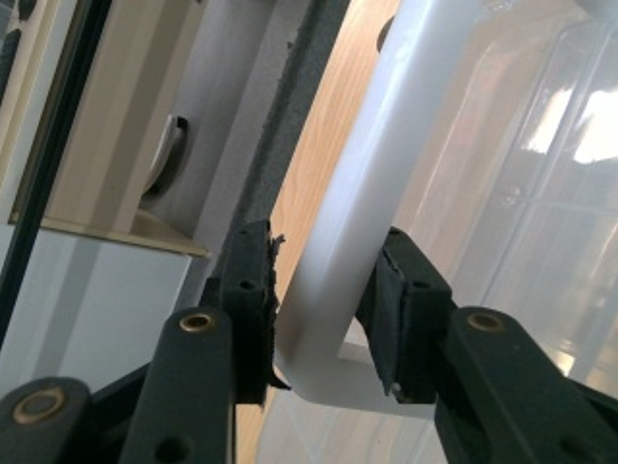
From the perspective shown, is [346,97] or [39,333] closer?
[346,97]

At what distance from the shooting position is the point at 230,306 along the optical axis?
0.080 m

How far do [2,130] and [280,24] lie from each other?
968 mm

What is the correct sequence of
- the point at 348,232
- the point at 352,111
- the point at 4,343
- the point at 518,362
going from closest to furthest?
the point at 518,362, the point at 348,232, the point at 352,111, the point at 4,343

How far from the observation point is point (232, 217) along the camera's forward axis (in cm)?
147.4

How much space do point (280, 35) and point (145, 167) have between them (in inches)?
26.48

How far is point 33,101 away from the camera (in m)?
1.004

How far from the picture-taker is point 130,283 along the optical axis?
134.5cm

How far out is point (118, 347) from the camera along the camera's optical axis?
54.51 inches

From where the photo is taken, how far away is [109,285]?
129.7 centimetres

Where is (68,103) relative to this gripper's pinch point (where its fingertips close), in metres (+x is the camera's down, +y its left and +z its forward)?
(-0.275, 0.500, 0.715)

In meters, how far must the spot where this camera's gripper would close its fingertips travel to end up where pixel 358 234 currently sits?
0.024

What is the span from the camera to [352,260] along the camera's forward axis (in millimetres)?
94

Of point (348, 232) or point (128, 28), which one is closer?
point (348, 232)

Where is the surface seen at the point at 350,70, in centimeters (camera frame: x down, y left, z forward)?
(-17.3, -4.3, 45.4)

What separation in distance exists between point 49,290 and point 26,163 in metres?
0.382

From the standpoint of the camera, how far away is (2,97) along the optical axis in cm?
113.0

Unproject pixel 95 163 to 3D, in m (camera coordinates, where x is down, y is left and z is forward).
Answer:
(-0.203, 0.633, 1.190)

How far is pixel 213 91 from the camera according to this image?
1.709m

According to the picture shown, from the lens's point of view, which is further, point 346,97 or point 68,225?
point 68,225

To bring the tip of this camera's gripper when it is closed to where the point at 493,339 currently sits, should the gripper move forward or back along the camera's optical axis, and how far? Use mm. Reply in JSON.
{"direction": "back", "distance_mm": 44}

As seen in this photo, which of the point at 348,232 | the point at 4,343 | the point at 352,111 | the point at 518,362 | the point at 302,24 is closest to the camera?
the point at 518,362

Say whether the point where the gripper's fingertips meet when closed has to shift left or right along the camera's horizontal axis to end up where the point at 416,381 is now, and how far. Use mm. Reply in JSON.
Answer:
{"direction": "right", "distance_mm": 21}

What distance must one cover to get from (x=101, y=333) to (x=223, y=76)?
1.087 metres

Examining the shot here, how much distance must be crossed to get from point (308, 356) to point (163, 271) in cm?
142.1

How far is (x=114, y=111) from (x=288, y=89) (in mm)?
562

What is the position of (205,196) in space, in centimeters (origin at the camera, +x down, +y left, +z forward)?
(-13.9, 40.5, 160.5)
